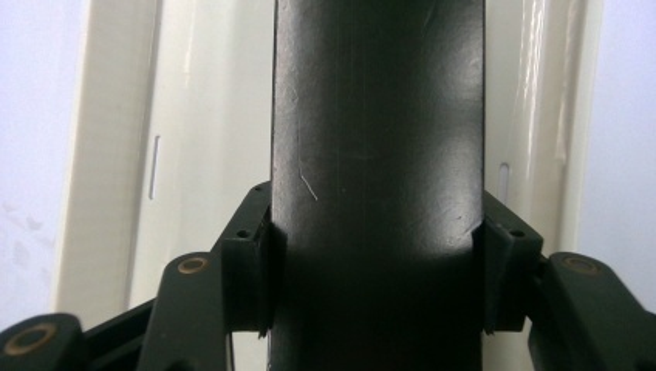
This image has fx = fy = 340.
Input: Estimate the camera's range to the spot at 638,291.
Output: Close to 13.1 cm.
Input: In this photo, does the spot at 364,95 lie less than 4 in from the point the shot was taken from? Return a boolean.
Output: True
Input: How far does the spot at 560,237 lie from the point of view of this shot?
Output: The camera is 13.7 cm from the spot at 560,237.
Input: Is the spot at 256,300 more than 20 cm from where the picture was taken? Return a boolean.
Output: False
